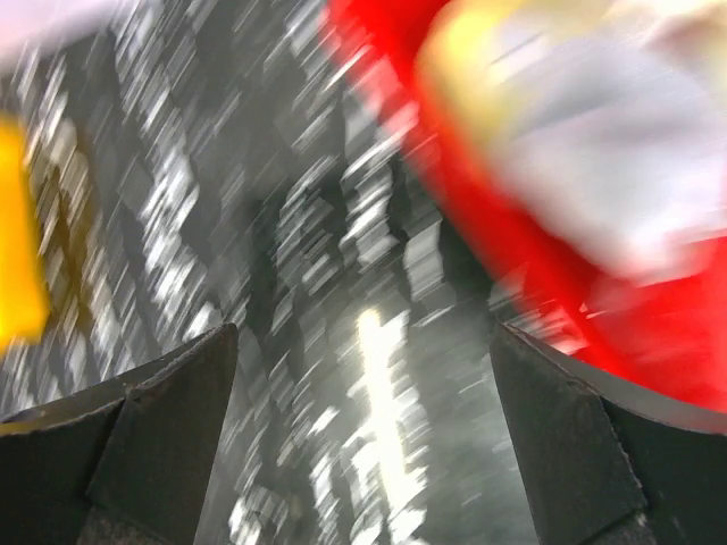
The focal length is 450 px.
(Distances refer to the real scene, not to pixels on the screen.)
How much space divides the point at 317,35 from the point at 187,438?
13.76 inches

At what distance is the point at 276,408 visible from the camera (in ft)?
1.317

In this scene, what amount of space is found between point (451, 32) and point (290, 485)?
0.387 meters

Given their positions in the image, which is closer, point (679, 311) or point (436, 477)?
point (679, 311)

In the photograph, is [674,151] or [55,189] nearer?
[674,151]

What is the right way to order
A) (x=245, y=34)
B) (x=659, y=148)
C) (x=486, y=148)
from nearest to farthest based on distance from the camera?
(x=659, y=148), (x=486, y=148), (x=245, y=34)

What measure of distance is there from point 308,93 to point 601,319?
283 millimetres

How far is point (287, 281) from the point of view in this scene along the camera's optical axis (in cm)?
38.8

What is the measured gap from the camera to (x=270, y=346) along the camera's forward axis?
39.9 cm

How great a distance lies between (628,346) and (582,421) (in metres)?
0.249

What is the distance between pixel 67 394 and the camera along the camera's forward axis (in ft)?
1.628

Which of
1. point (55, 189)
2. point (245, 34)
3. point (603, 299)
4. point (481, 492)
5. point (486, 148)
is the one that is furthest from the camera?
point (55, 189)

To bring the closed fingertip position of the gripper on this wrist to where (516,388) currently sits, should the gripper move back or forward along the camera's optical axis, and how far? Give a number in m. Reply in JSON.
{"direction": "back", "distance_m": 0.027}

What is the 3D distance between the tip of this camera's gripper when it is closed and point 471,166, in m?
0.172

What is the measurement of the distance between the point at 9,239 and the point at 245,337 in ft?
1.012

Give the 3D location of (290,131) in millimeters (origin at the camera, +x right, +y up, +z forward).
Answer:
(-66, 124, 376)

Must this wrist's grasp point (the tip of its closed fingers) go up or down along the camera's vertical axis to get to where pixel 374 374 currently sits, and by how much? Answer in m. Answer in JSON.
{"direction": "down", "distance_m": 0.060}

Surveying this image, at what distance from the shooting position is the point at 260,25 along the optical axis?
37.9cm

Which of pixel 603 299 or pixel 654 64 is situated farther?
pixel 603 299

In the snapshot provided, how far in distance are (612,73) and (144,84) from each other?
1.321ft

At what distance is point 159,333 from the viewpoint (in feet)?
1.452

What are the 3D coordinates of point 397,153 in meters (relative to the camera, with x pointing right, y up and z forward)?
(0.023, 0.096, 0.346)

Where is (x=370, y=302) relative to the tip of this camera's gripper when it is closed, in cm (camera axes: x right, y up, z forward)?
(0.4, -0.1, 21.3)

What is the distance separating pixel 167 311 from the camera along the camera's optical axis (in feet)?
1.433

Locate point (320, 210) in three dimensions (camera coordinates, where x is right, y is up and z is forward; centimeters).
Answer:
(-3.9, 5.6, 37.2)

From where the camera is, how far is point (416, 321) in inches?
13.80

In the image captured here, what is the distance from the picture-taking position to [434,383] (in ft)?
1.146
